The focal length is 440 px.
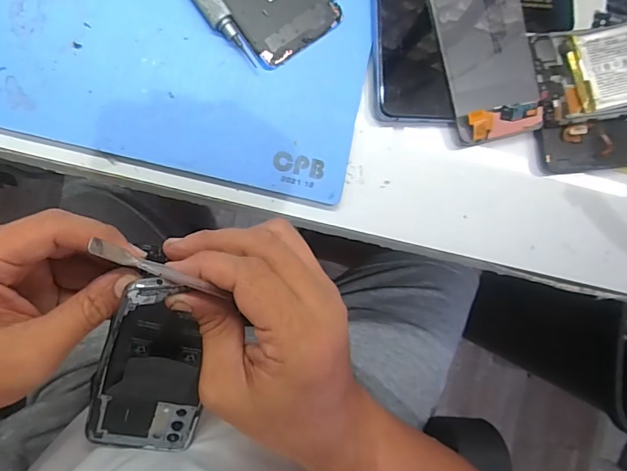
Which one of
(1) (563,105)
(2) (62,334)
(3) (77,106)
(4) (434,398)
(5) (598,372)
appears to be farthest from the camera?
(5) (598,372)

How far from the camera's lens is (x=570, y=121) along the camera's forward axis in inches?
14.29

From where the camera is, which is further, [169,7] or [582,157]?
[582,157]

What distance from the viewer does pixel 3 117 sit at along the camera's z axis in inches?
10.31

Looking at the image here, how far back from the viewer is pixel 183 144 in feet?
0.957

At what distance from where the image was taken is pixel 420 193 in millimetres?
347

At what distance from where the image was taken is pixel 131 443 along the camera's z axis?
0.300 meters

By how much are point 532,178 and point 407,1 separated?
0.170m

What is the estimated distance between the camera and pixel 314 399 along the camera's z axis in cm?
21.3

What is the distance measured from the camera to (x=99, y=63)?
0.276 m

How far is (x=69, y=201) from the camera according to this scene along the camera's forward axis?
0.486 meters

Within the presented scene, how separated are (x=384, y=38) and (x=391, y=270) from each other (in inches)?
12.72

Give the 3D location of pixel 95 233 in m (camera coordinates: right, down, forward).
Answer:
(-0.110, -0.001, 0.211)

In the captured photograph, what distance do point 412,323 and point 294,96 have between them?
34.0 centimetres

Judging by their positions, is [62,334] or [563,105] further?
[563,105]

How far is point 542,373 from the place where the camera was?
906 millimetres

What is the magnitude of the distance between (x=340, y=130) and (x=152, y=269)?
189 mm

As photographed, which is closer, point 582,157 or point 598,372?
point 582,157

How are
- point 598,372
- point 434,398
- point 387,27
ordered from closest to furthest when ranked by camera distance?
point 387,27 < point 434,398 < point 598,372

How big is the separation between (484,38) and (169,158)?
9.82 inches

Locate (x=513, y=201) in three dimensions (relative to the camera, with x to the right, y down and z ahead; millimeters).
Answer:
(156, -28, 369)

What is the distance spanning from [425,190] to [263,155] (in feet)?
0.424

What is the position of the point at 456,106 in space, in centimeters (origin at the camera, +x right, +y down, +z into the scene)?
(10.4, -9.7, 33.8)
